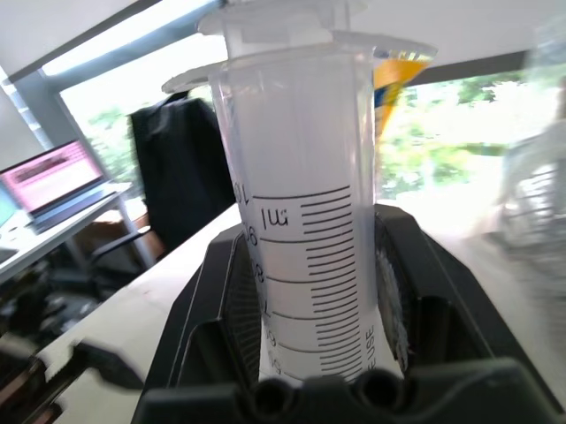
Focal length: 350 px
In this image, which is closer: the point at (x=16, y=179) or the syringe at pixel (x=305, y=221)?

It looks like the syringe at pixel (x=305, y=221) is nearer.

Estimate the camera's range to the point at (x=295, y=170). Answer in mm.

Roughly 74 mm from the viewpoint.

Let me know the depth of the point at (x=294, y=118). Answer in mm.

I'd estimate 72 mm.

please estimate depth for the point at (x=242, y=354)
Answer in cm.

Approximately 6.8 cm.

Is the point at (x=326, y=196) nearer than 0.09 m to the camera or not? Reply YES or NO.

YES.

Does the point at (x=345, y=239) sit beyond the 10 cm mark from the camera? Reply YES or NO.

NO.

